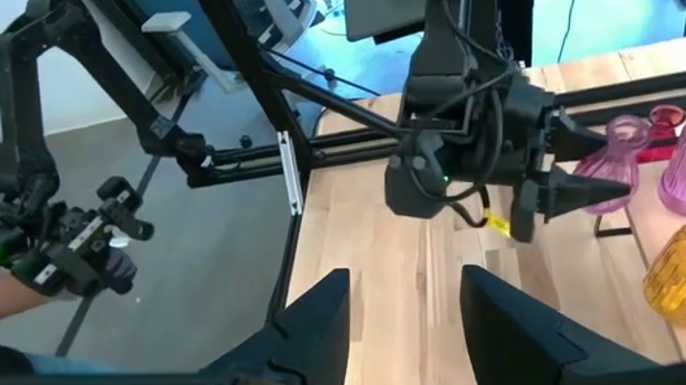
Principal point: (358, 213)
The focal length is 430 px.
Relative to the gripper's fingertips, what are the x, y and z of the pink vase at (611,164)? Camera axes x right, y down, z forward; units centimetres.
=> (22.6, -6.6, 29.8)
